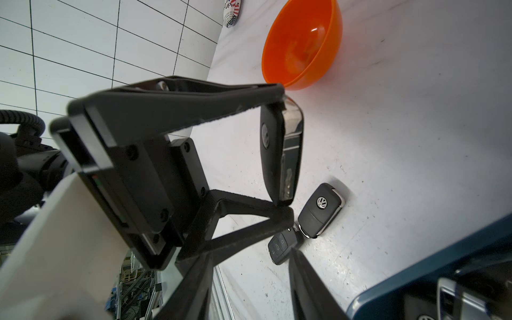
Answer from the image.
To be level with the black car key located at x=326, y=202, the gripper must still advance 4 inches.
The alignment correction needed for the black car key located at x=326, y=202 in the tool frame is 3 inches to the right and 2 inches down.
